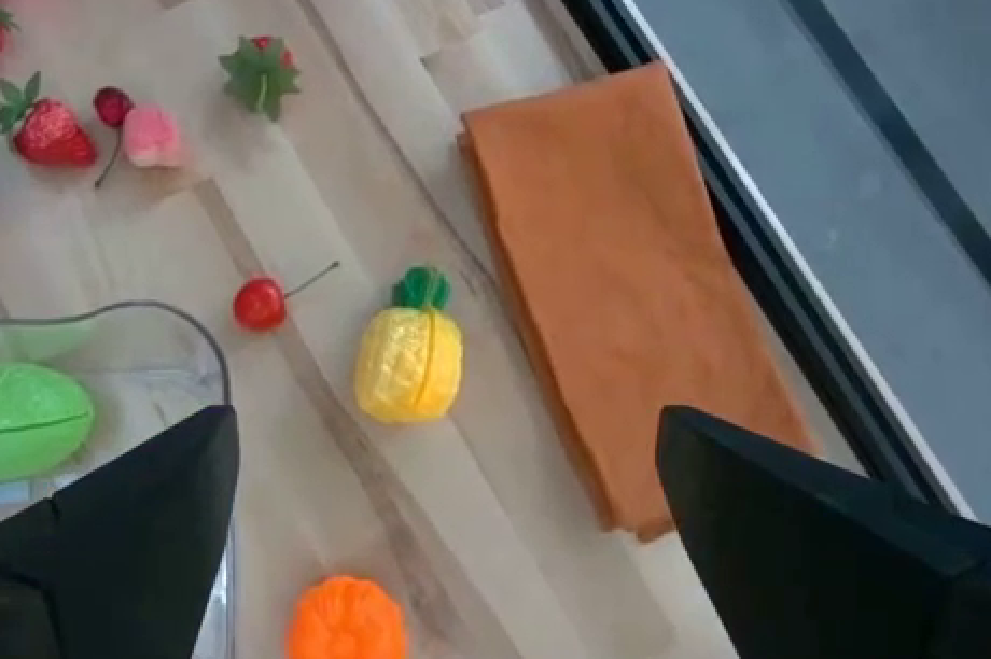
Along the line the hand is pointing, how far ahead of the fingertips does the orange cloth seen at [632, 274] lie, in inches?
approximately 10.3 inches

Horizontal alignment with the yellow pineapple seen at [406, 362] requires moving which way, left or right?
left

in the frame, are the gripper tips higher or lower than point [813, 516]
higher

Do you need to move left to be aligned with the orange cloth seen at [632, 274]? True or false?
false

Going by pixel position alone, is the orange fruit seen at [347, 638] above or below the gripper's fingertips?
below

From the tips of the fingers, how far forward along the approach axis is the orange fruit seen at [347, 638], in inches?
approximately 5.1 inches

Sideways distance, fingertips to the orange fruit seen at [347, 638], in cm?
left 3.5 centimeters

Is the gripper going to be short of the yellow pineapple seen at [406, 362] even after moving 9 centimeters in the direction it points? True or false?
true

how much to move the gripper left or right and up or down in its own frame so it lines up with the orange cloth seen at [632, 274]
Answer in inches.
right 4.3 inches and down 2.1 inches

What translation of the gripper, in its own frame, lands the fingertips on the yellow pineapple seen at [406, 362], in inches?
left 0.4 inches, down 2.8 inches and forward 7.4 inches

